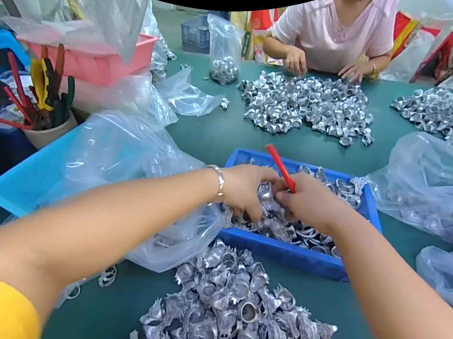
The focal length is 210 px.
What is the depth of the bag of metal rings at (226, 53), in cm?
80.3
